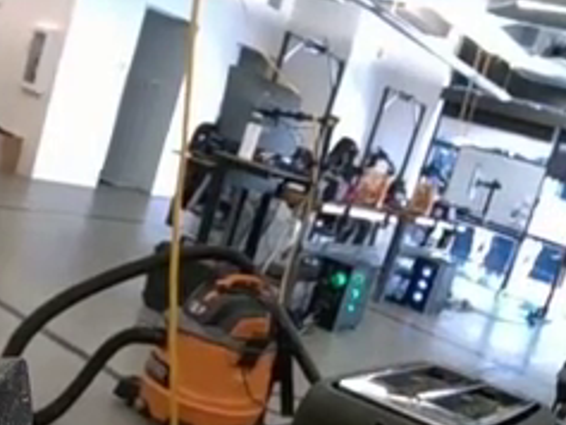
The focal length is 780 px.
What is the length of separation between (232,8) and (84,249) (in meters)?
2.116

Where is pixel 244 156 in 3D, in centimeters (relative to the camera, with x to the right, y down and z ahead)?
(-22.3, -31.0, 438.4)

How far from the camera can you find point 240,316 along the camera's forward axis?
2782 mm

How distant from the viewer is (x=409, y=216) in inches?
206.43

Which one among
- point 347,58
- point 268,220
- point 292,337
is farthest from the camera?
point 347,58

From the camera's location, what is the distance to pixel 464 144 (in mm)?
5334

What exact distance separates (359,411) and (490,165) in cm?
492.7

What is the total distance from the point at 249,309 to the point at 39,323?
0.753 m

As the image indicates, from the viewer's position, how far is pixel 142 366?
307.1 centimetres

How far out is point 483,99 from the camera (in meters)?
5.445

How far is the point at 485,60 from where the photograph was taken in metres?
5.478

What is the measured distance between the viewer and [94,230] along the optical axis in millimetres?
5108

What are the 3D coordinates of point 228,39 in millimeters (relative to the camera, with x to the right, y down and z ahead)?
(-409, -1246, 5683)

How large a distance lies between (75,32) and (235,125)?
6.556ft

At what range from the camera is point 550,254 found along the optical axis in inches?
199.85

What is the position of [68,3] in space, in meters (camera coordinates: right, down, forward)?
(-1.602, -1.544, 5.744)

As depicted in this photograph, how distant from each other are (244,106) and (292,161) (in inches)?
17.24

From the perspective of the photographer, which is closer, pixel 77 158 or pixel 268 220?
pixel 268 220

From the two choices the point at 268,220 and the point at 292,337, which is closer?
the point at 292,337

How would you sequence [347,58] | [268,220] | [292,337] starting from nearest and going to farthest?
[292,337] < [268,220] < [347,58]

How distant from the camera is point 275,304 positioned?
2837 millimetres

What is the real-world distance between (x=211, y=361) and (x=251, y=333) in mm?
181
